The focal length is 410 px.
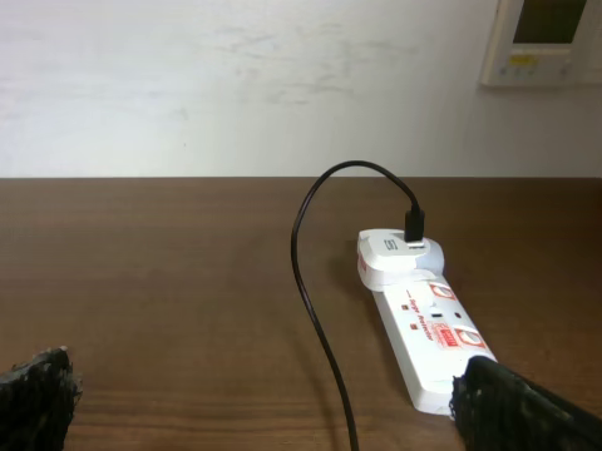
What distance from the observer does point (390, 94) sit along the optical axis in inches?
23.30

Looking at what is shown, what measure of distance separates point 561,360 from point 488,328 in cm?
5.5

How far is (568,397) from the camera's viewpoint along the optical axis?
30.8 centimetres

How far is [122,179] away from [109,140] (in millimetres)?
60

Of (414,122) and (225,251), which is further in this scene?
(414,122)

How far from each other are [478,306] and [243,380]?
229 mm

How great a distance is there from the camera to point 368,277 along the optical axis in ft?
1.189

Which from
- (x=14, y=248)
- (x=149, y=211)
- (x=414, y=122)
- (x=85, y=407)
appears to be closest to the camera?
(x=85, y=407)

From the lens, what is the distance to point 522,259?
464mm

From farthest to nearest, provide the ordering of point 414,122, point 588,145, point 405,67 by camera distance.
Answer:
point 588,145
point 414,122
point 405,67

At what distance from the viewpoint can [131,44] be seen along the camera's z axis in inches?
20.69

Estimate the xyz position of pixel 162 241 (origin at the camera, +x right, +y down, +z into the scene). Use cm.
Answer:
(-16.1, 1.8, 46.0)

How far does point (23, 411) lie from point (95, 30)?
57.1 centimetres

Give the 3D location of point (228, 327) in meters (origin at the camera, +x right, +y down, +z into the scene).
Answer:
(-0.062, 0.088, 0.347)

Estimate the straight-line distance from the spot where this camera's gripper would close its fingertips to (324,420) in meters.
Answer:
0.209

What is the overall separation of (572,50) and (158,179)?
61.0 cm

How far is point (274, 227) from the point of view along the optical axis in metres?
0.498

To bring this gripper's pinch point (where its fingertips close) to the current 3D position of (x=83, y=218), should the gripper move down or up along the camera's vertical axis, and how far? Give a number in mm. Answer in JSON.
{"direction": "up", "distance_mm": 43}

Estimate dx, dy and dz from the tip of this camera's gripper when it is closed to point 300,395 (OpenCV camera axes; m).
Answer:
(0.007, 0.088, 0.200)

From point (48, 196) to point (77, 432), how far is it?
1.314ft

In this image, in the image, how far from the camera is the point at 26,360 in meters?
0.301

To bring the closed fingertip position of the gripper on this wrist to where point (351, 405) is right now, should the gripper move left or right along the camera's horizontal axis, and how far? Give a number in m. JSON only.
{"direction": "right", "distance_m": 0.043}

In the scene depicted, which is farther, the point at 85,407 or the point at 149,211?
the point at 149,211

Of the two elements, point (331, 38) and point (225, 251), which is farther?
point (331, 38)

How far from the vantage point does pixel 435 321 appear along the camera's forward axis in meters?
0.325

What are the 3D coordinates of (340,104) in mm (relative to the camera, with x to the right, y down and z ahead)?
(56, -175, 592)

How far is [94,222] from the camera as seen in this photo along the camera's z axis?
0.490m
